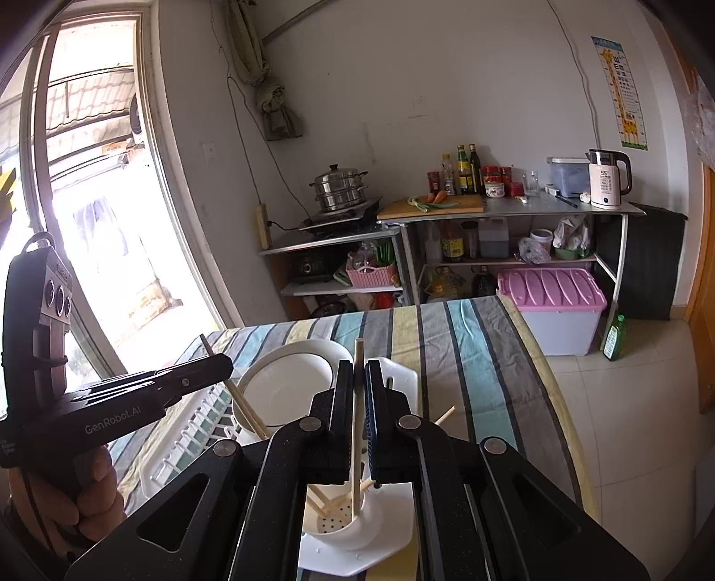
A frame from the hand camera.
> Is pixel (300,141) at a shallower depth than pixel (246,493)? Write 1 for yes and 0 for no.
0
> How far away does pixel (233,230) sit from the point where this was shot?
1.189 m
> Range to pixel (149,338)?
2.542 m
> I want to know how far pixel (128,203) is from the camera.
1.975 m
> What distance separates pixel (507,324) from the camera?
0.394 m
